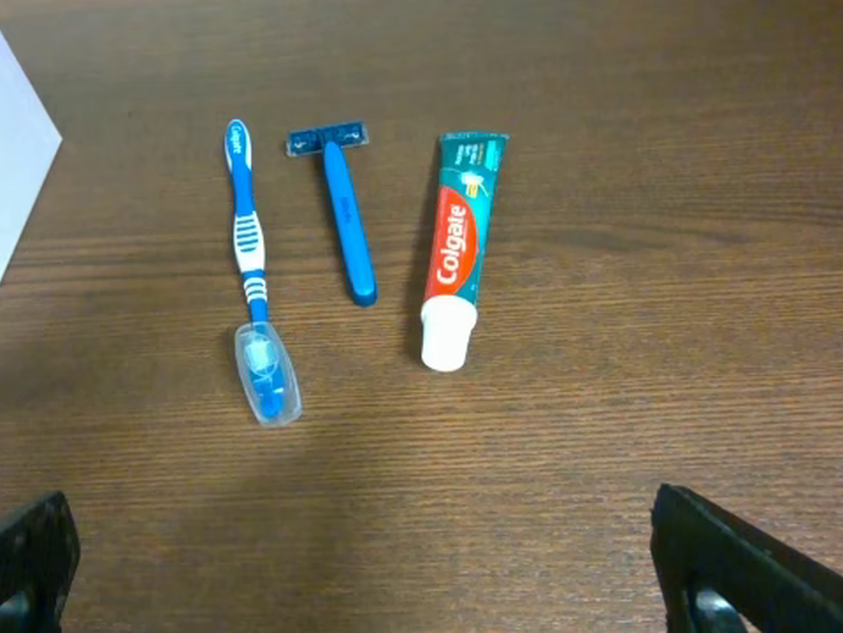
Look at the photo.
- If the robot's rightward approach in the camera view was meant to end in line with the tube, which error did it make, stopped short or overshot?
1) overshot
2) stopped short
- 2)
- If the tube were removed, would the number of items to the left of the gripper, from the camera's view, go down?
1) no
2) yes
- 1)
